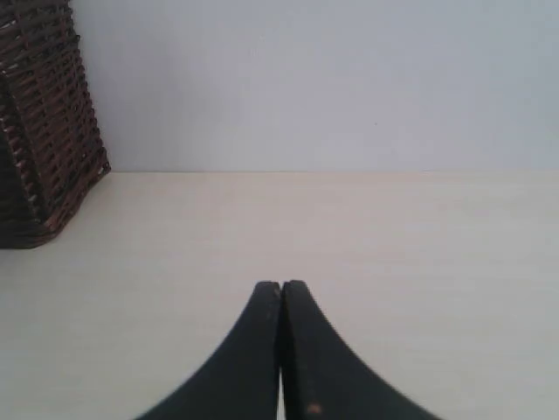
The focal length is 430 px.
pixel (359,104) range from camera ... 63.9 centimetres
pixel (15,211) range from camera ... 49.6 centimetres
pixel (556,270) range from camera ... 45.3 centimetres
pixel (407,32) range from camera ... 58.7 centimetres
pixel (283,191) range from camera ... 61.4 centimetres
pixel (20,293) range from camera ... 42.3 centimetres
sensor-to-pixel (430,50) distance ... 59.6 centimetres
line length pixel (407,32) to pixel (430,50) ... 4.1 centimetres
